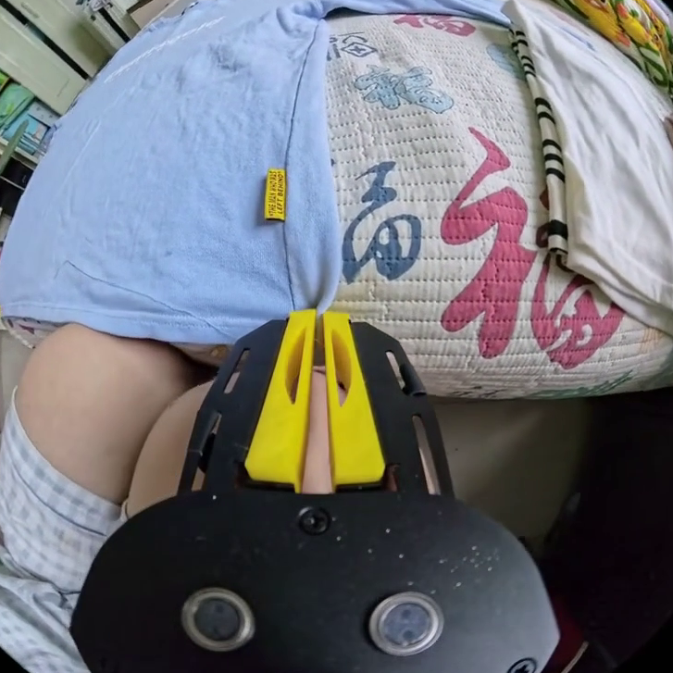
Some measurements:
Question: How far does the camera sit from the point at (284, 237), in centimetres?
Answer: ~18.8 centimetres.

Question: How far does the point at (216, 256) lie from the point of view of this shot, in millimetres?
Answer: ~191 millimetres.

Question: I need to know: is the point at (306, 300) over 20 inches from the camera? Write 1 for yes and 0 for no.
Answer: 0

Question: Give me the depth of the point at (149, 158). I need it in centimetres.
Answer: ~20.1 centimetres.

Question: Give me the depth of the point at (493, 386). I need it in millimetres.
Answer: ~253 millimetres.

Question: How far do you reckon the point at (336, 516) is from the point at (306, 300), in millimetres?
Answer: ~163 millimetres.

